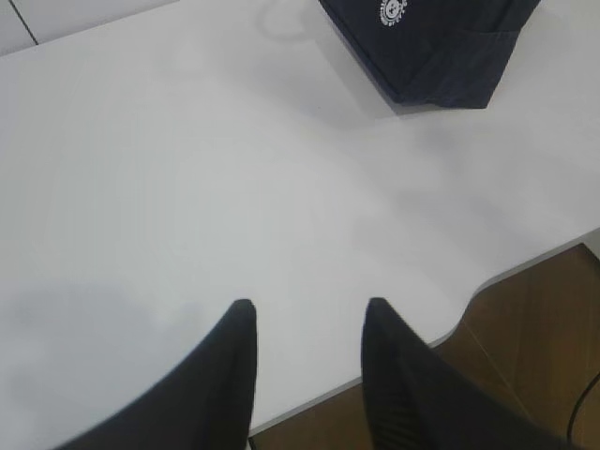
Which is nearer to the camera, would you say: the spot at (584, 417) or the spot at (138, 115)? Answer in a sentence.

Depth-wise, of the spot at (584, 417) and the spot at (138, 115), the nearer is the spot at (138, 115).

Which is nearer to the camera, would you say: the spot at (135, 360) or the spot at (5, 213)? Answer in a sentence.

Depth-wise, of the spot at (135, 360) and the spot at (5, 213), the nearer is the spot at (135, 360).

Which is nearer to the camera, would you say: the spot at (166, 274) or the spot at (520, 41)? Answer in a sentence.

Depth-wise, of the spot at (166, 274) and the spot at (520, 41), the nearer is the spot at (166, 274).

The spot at (444, 60) to the spot at (166, 274), how far? Answer in a sentence.

The distance of the spot at (444, 60) from the spot at (166, 274) is about 11.9 inches.

How far does the spot at (444, 60) lie from the point of view of this shot? Answer in a sentence.

The distance between the lens and the spot at (444, 60) is 15.6 inches.

